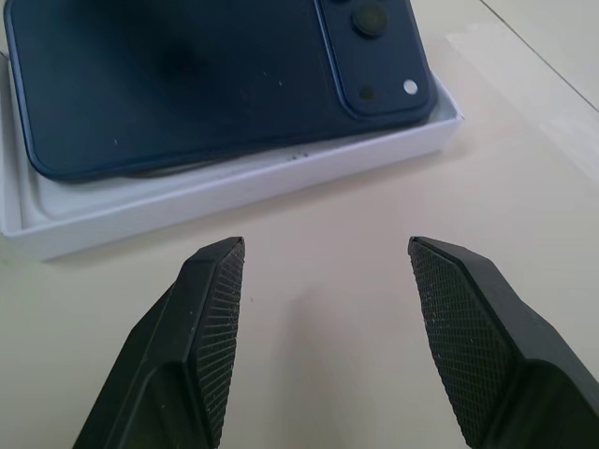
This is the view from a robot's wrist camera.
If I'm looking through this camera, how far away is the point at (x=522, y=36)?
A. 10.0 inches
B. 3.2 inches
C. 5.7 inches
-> A
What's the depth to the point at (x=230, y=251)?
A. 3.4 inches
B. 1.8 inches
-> A
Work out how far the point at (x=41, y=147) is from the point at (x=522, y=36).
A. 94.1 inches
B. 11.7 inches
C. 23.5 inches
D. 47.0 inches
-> B
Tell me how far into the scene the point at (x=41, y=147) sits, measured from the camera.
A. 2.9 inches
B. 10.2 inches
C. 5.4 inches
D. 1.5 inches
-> C
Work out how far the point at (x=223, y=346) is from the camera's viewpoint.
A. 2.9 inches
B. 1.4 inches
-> A
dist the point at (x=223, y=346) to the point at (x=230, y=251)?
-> 0.9 inches
